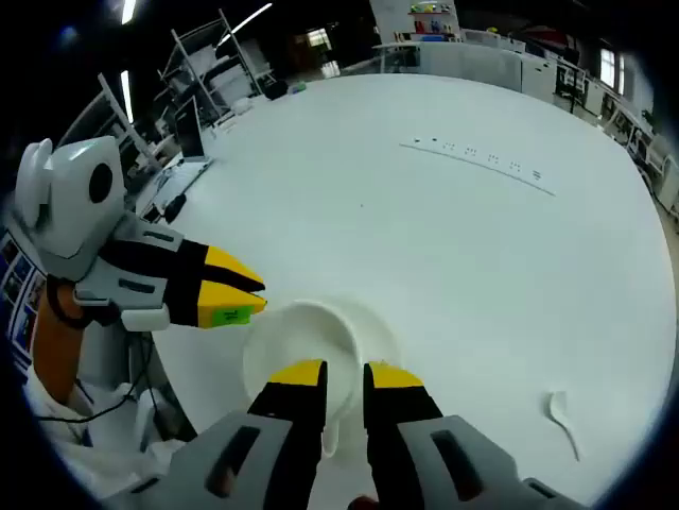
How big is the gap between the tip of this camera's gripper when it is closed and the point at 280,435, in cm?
8.4

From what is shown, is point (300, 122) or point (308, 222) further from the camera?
point (300, 122)

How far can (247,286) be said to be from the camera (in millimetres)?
153

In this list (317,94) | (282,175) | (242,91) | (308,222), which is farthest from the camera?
(242,91)

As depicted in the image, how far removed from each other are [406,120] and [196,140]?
26.66 inches

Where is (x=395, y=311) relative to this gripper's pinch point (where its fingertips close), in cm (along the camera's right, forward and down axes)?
(3.9, 8.7, -0.1)

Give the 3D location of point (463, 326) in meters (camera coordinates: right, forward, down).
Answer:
(0.114, 0.186, 0.067)

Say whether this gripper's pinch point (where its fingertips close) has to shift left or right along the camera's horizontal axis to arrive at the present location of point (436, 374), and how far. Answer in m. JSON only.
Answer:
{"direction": "right", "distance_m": 0.072}

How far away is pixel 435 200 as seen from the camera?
27.5cm

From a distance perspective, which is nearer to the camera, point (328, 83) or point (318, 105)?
point (318, 105)

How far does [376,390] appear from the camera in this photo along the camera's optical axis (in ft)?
0.266

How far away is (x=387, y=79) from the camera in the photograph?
2.179 feet

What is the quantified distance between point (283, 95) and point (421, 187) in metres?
1.107

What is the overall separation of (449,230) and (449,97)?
497mm

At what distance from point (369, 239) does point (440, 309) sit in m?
0.119

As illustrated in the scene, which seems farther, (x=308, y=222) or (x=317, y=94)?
(x=317, y=94)

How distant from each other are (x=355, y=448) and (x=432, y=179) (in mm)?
347

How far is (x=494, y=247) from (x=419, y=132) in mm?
286

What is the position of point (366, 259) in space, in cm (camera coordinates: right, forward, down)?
(2.6, 25.6, 0.3)

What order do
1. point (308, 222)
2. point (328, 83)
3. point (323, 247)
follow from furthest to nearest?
point (328, 83)
point (308, 222)
point (323, 247)

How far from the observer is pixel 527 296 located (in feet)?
0.573

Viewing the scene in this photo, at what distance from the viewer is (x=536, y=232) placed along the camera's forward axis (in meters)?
0.206

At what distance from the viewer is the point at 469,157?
30.4 centimetres

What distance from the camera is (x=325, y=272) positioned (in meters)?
0.263

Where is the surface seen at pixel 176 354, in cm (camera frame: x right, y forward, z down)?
(-26.5, 25.5, 15.4)

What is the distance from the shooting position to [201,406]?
201 mm

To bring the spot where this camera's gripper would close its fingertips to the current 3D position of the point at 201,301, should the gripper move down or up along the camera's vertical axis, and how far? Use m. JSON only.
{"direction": "up", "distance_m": 0.028}
